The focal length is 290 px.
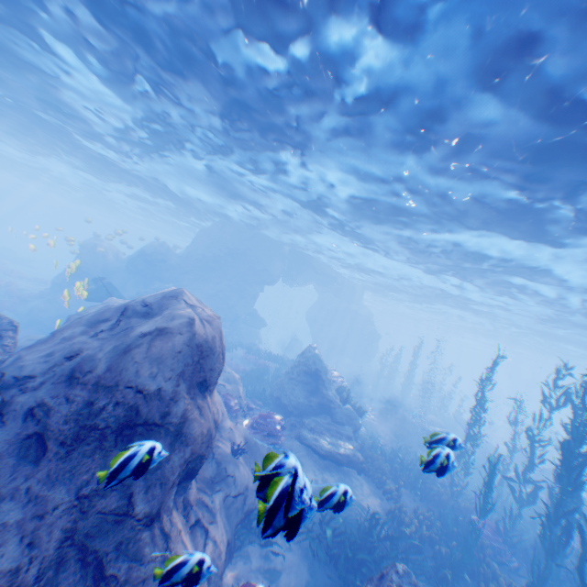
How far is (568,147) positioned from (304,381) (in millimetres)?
13269

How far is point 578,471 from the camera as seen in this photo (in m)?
7.87

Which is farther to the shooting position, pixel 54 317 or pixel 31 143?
pixel 31 143

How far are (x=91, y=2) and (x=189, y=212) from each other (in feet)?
77.0

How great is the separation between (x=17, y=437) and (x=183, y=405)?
7.65ft

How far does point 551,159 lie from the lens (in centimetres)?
851

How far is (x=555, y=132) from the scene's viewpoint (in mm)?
7641

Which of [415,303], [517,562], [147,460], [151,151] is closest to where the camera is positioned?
[147,460]

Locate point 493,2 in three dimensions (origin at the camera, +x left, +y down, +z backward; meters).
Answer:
(-3.73, -5.41, -5.46)

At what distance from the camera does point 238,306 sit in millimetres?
30797

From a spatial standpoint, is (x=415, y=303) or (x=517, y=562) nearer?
(x=517, y=562)

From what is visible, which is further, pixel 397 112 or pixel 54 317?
pixel 54 317

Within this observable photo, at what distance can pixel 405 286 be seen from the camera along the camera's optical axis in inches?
1230

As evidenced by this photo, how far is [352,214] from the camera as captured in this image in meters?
17.2

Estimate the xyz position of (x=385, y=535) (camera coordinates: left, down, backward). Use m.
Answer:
(-2.88, 7.55, -9.16)

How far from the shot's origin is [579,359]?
39125 millimetres

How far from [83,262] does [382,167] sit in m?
25.3

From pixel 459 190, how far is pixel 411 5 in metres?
7.11

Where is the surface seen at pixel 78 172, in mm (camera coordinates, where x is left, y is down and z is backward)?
(22706, -12733, -30984)

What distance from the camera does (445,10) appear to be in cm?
584

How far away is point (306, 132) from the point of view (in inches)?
439

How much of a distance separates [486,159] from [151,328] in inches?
427

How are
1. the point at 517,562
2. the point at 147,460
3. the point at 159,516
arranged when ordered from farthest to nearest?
the point at 517,562, the point at 159,516, the point at 147,460
